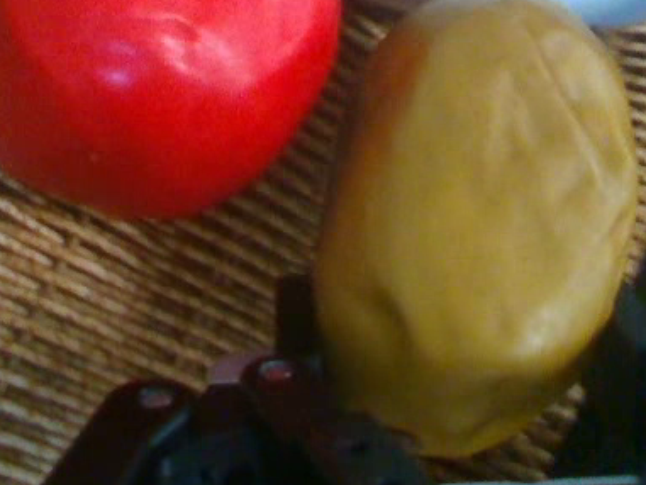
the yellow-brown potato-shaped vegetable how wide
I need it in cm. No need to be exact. 4
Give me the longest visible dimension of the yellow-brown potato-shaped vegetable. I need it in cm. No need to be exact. 7
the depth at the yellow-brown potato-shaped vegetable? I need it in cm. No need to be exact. 15
